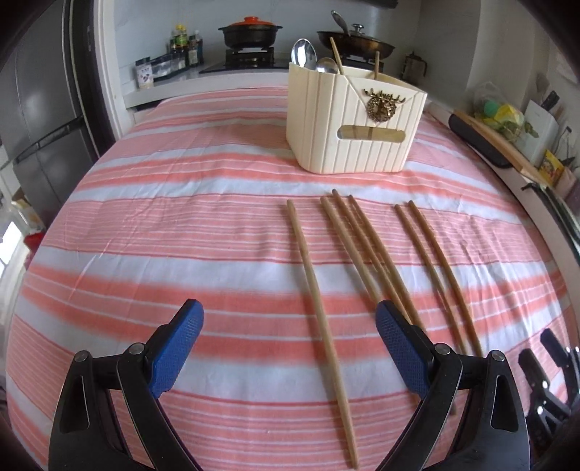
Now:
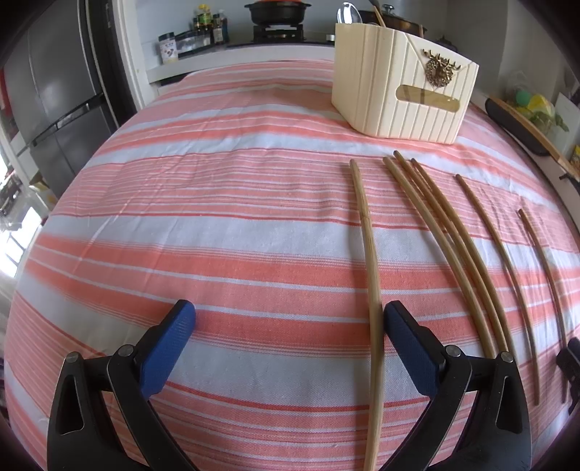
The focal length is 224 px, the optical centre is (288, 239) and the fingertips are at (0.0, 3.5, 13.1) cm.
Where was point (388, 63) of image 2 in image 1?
[328, 107]
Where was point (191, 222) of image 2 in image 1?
[160, 261]
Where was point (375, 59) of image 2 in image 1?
[316, 104]
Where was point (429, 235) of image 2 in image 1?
[352, 268]
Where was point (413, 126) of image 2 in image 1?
[357, 161]
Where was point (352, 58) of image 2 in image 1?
[299, 101]
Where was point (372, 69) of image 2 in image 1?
[314, 113]
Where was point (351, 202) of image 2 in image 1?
[285, 242]
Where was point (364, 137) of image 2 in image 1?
[309, 175]
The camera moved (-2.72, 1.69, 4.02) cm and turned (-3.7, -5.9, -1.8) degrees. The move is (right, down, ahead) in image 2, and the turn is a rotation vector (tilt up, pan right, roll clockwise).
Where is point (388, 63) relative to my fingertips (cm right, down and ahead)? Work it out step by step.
In image 1: (328, 107)
Lens distortion: too large to triangulate
Estimated depth: about 14.4 cm
Right of the camera: about 9.3 cm
Down from the camera: about -16.4 cm
Offset = (right, down, depth) - fingertips = (9.3, -16.4, 14.4) - (0.0, 3.5, 13.1) = (9.3, -19.9, 1.3) cm
Is that point where the fingertips would close? no
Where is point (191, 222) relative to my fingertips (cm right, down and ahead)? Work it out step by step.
In image 1: (160, 261)
Lens distortion: too large to triangulate
Estimated depth: about 14.4 cm
Right of the camera: about -6.7 cm
Down from the camera: about -1.2 cm
Offset = (right, down, depth) - fingertips = (-6.7, -1.2, 14.4) - (0.0, 3.5, 13.1) = (-6.7, -4.7, 1.3) cm
Is that point where the fingertips would close? no
